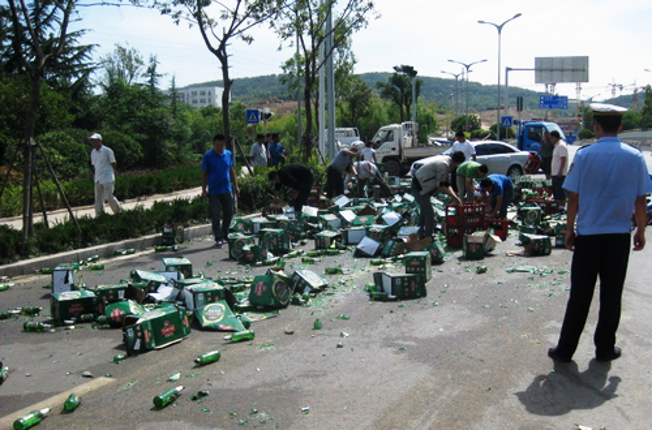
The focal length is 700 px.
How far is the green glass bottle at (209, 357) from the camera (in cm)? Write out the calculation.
Endpoints: (194, 363), (220, 354)
Physical size ≈ 22.1 cm
Apparent size = √((220 - 194)² + (363 - 354)²) = 28 px
Depth = focal length × physical size / apparent size = 700 × 22.1 / 28 = 552.5 cm
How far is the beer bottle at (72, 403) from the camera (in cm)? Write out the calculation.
Endpoints: (77, 395), (63, 412)
Physical size ≈ 15.3 cm
Apparent size = √((77 - 63)² + (412 - 395)²) = 22 px
Depth = focal length × physical size / apparent size = 700 × 15.3 / 22 = 486.8 cm
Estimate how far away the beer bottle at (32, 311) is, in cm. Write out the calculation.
Endpoints: (21, 310), (41, 310)
Physical size ≈ 22.2 cm
Apparent size = 41 - 21 = 20 px
Depth = focal length × physical size / apparent size = 700 × 22.2 / 20 = 777.0 cm
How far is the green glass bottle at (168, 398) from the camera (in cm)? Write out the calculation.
Endpoints: (153, 404), (184, 388)
Physical size ≈ 23.7 cm
Apparent size = √((184 - 153)² + (404 - 388)²) = 35 px
Depth = focal length × physical size / apparent size = 700 × 23.7 / 35 = 474.0 cm
